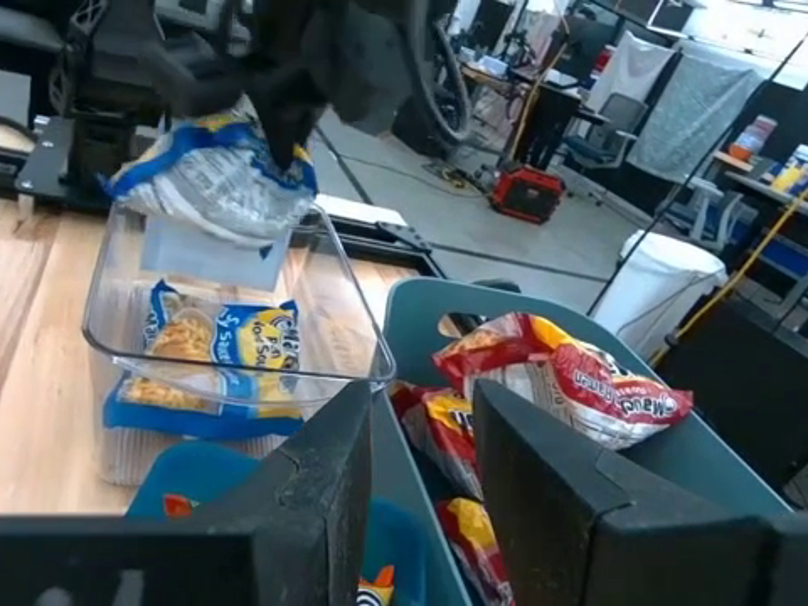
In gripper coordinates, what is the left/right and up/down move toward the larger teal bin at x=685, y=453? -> 178 millimetres to the right and 146 millimetres down
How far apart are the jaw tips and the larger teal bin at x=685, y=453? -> about 294 millimetres
